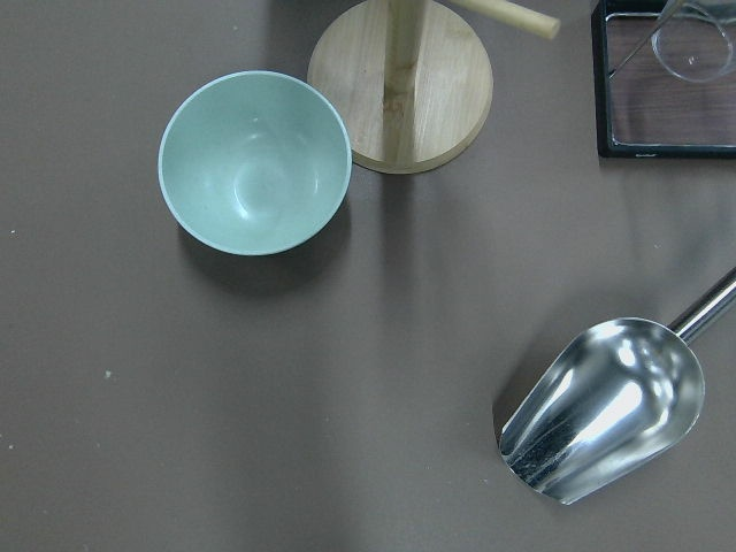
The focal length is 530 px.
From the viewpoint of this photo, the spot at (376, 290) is 41.6 centimeters away.
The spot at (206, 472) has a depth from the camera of 39.6 centimeters.
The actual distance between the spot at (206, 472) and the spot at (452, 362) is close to 20.2 centimeters.
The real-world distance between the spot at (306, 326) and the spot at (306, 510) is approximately 13.5 centimeters.
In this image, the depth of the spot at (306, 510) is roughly 39.2 centimeters.
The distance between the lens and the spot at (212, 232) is 38.3 centimeters.
